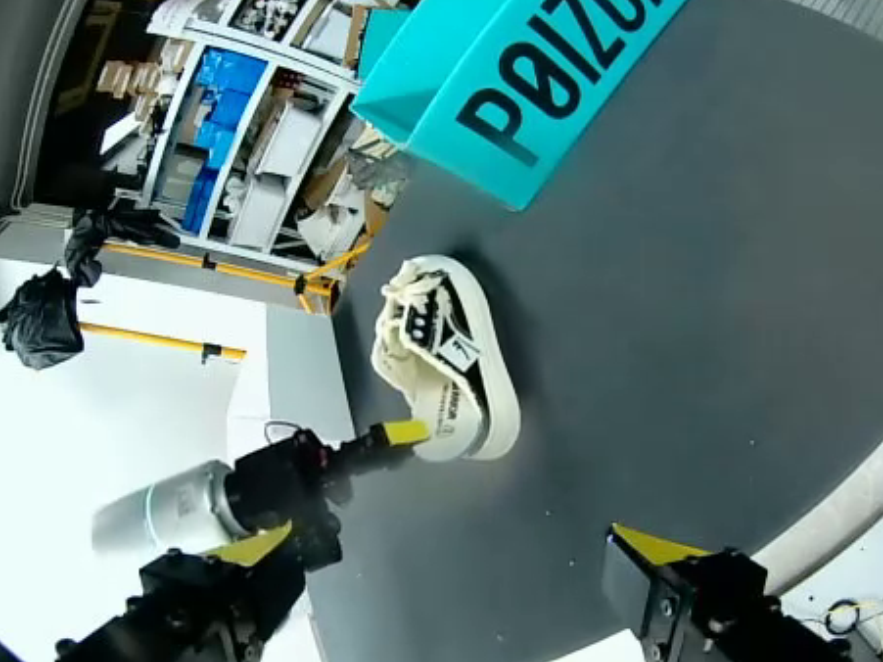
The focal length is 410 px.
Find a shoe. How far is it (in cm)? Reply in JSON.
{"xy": [437, 349], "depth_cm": 37.2}
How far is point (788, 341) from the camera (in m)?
0.209
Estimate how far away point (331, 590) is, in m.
0.660
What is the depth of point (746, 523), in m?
0.216
